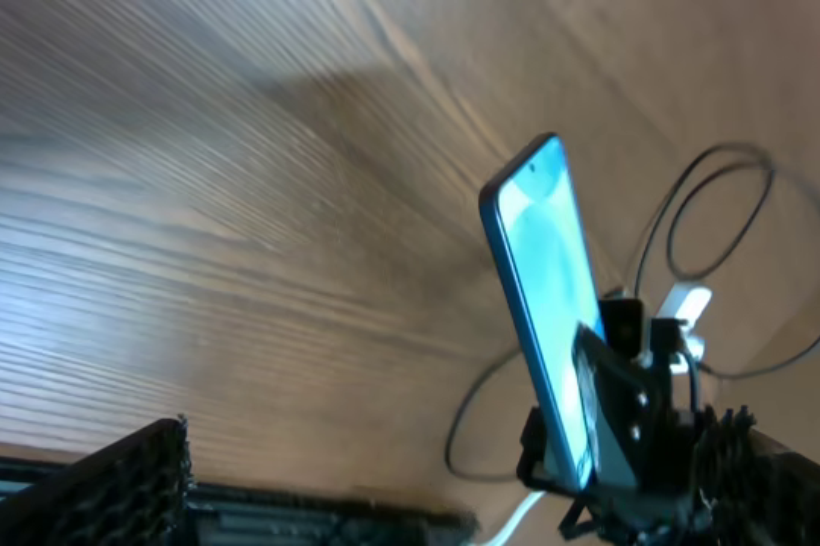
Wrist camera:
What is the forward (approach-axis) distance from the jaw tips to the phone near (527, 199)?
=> About 0.11 meters, forward only.
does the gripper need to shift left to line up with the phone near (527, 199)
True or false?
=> false
